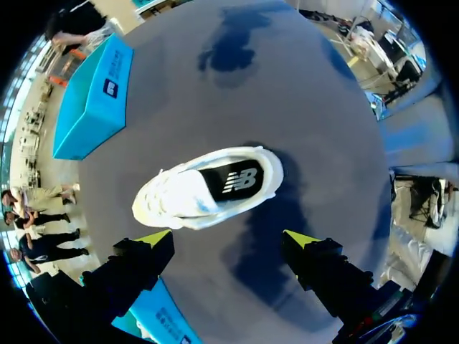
Between the tongue and the shoe @ (219, 185), the nearer to the camera turns out to be the tongue.
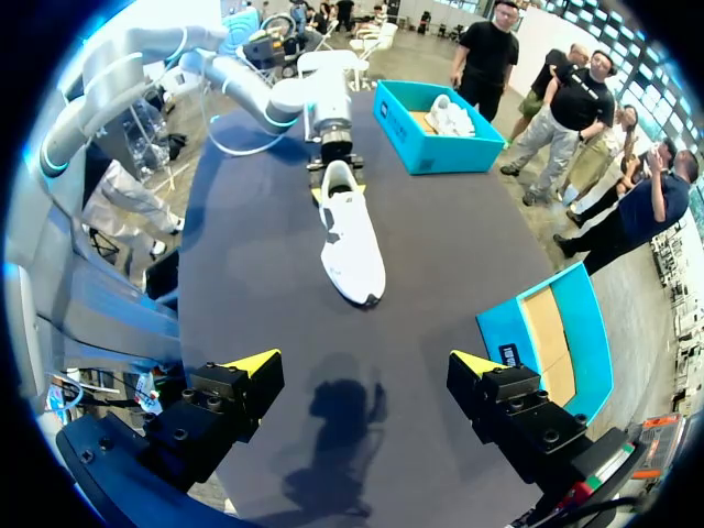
Between the shoe @ (350, 255) and the box @ (426, 153), the nearer to the camera turns out to be the shoe.
